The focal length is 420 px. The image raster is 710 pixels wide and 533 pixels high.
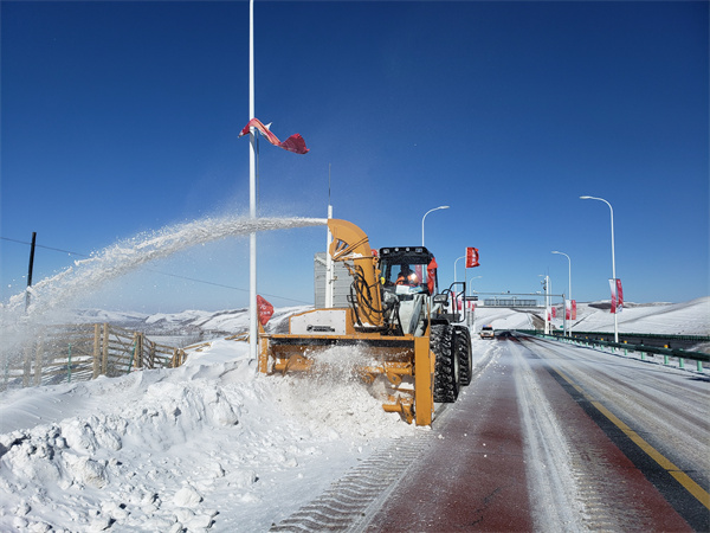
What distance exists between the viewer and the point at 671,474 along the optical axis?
425 centimetres

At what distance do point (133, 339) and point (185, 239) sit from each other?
785 cm

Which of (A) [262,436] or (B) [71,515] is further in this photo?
(A) [262,436]

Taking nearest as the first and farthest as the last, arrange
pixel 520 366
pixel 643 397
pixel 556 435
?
pixel 556 435
pixel 643 397
pixel 520 366

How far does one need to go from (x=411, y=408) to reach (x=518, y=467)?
1.87 meters

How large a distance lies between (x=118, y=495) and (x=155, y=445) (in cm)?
85

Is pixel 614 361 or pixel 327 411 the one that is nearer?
pixel 327 411

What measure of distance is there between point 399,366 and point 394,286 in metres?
2.05

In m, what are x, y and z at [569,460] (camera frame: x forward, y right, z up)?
(4.68, 2.40, -2.16)

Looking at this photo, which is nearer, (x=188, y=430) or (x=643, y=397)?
(x=188, y=430)

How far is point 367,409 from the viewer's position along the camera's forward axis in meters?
6.08

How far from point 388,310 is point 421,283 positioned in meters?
1.14

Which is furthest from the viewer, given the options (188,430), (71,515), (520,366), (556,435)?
(520,366)

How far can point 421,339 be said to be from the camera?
6035 mm

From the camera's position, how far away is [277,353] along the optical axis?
7.12 metres

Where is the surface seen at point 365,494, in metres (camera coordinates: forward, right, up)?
(3.78, 0.09, -2.05)

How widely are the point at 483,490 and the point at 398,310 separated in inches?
134

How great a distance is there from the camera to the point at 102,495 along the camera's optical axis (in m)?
3.41

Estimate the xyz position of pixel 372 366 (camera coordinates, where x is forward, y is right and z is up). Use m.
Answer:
(6.39, 0.26, -1.52)

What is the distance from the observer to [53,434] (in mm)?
3590

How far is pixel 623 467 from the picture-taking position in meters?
4.46

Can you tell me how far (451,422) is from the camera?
21.4ft

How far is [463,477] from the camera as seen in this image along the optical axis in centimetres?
420
